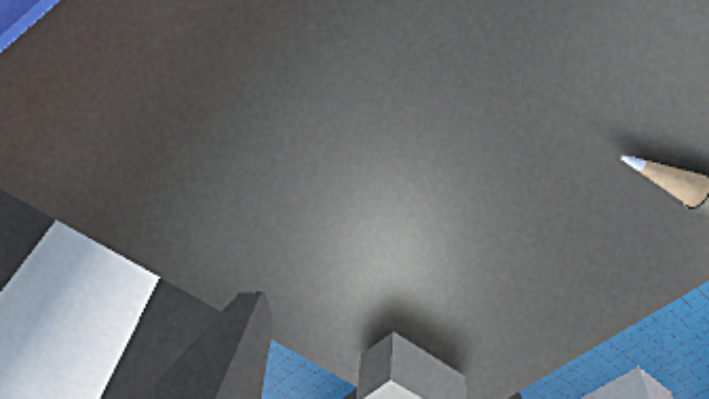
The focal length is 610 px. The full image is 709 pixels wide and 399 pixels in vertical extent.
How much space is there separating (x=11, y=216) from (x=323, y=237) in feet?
1.44

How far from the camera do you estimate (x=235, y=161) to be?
262 millimetres

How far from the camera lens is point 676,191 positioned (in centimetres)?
23.2

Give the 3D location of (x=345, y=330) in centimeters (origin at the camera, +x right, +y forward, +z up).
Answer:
(-0.3, 31.7, -6.7)

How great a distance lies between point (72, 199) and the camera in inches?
11.09

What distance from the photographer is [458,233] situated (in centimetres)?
27.3

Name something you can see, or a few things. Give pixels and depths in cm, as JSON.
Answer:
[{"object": "block", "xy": [412, 389], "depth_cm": 29.7}]

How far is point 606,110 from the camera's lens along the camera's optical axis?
0.23m

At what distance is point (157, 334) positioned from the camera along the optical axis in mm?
627

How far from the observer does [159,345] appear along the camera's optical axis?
2.039 feet

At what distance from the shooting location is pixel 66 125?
26.0 centimetres

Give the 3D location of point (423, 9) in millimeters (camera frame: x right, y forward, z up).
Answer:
(25, 215, 66)
